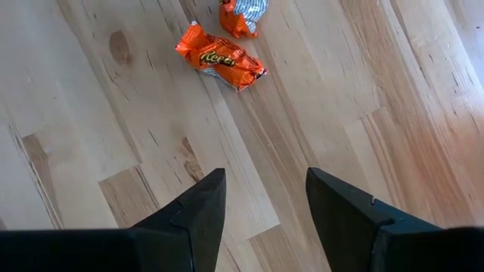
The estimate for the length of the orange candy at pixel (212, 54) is three inches.
